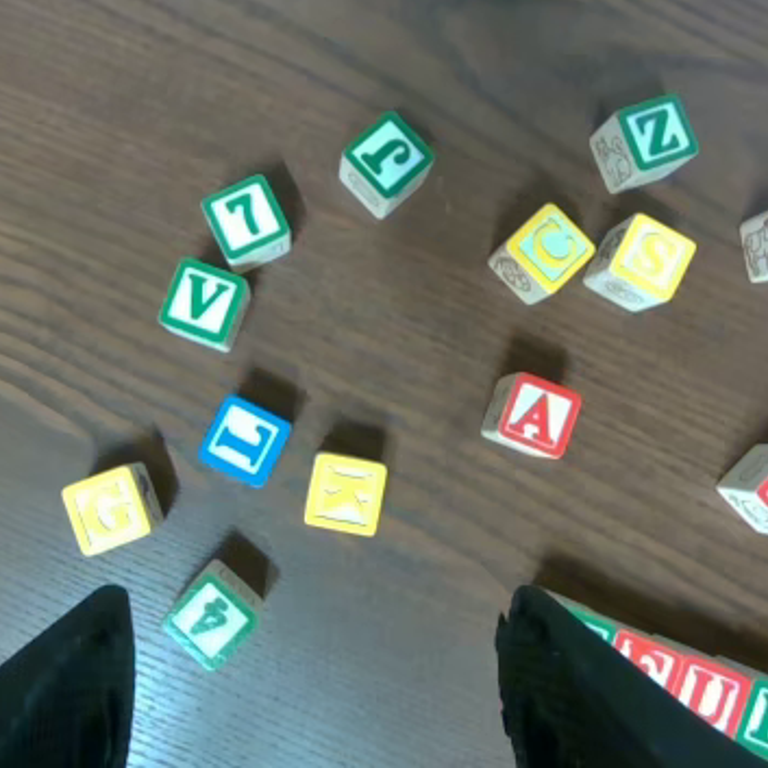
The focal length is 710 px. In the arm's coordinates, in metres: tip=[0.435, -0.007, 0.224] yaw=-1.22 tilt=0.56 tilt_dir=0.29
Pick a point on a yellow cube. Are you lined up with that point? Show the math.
Yellow cube: at (347, 477)
Going straight down, the gripper lands at: (288, 500)
Error right in the picture ≈ 0.023 m
Error up in the picture ≈ 0.012 m
Picture right, in the arm's axes = (cos(yaw), sin(yaw)) = (cos(-1.22), sin(-1.22)) = (0.344, -0.939)
Picture up, in the arm's axes = (-sin(yaw), cos(yaw)) = (0.939, 0.344)
Move = error right · picture right + error up · picture up = 0.023 · (0.344, -0.939) + 0.012 · (0.939, 0.344) = (0.019, -0.017) m
Target = tip + move = (0.435, -0.007) + (0.019, -0.017) = (0.454, -0.024) m
Length of the move = √(0.019² + (-0.017)²) = 0.025 m
Lined up (within 0.02 m)? 0.025 ≥ 0.02, so no
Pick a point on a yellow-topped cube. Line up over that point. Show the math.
Yellow-topped cube: at (540, 257)
Going straight down, the gripper lands at: (288, 500)
Error right in the picture ≈ 0.106 m
Error up in the picture ≈ 0.106 m
Picture right, in the arm's axes = (cos(yaw), sin(yaw)) = (cos(-1.22), sin(-1.22)) = (0.344, -0.939)
Picture up, in the arm's axes = (-sin(yaw), cos(yaw)) = (0.939, 0.344)
Move = error right · picture right + error up · picture up = 0.106 · (0.344, -0.939) + 0.106 · (0.939, 0.344) = (0.136, -0.063) m
Target = tip + move = (0.435, -0.007) + (0.136, -0.063) = (0.571, -0.070) m
Length of the move = √(0.136² + (-0.063)²) = 0.150 m
Lined up before the move (within 0.02 m)? 0.150 ≥ 0.02, so no
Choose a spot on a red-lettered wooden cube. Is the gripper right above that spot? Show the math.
Red-lettered wooden cube: at (531, 412)
Going straight down, the gripper lands at: (288, 500)
Error right in the picture ≈ 0.102 m
Error up in the picture ≈ 0.039 m
Picture right, in the arm's axes = (cos(yaw), sin(yaw)) = (cos(-1.22), sin(-1.22)) = (0.344, -0.939)
Picture up, in the arm's axes = (-sin(yaw), cos(yaw)) = (0.939, 0.344)
Move = error right · picture right + error up · picture up = 0.102 · (0.344, -0.939) + 0.039 · (0.939, 0.344) = (0.072, -0.082) m
Target = tip + move = (0.435, -0.007) + (0.072, -0.082) = (0.507, -0.089) m
Length of the move = √(0.072² + (-0.082)²) = 0.109 m
Lined up (within 0.02 m)? 0.109 ≥ 0.02, so no
